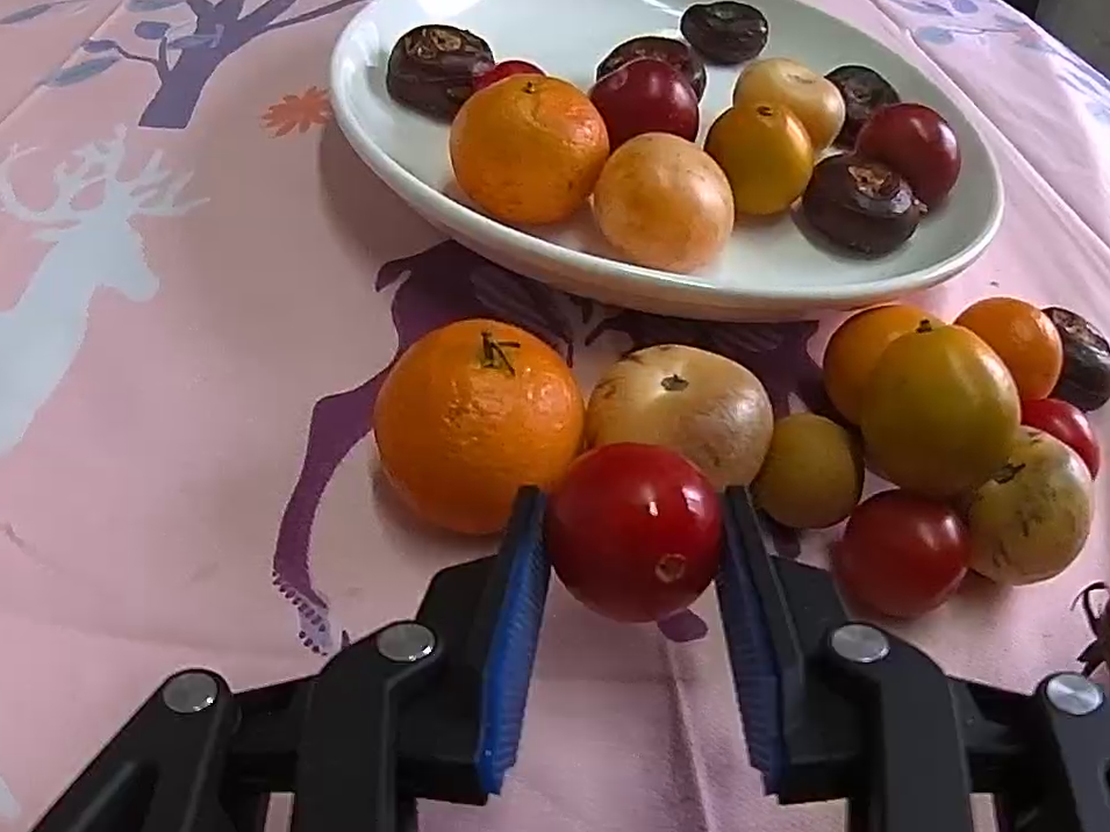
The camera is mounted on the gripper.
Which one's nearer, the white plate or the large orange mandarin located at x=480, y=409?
The large orange mandarin.

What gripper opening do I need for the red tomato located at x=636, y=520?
3 centimetres.

